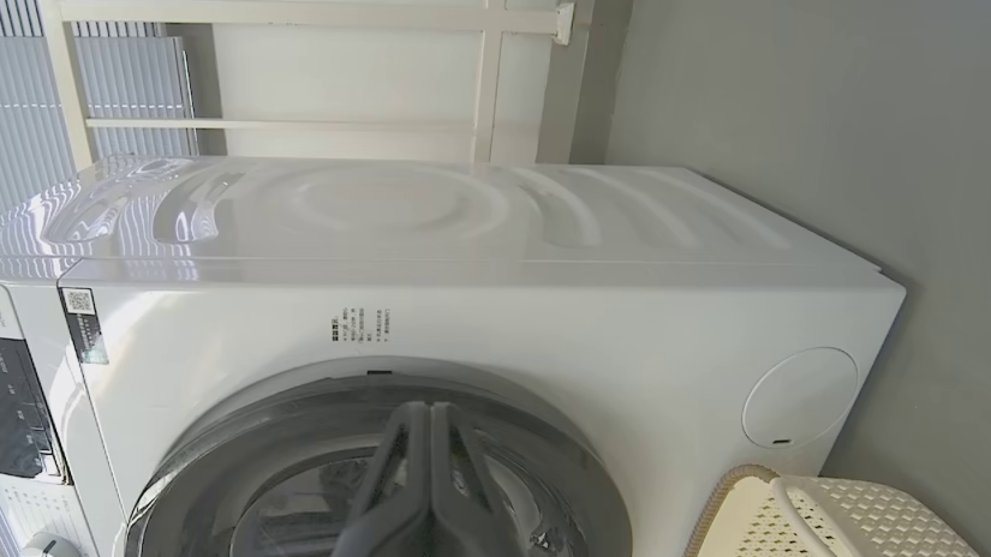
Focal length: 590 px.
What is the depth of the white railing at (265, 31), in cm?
102.7
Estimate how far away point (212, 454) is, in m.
0.45
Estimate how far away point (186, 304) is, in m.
0.42
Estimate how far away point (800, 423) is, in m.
0.53
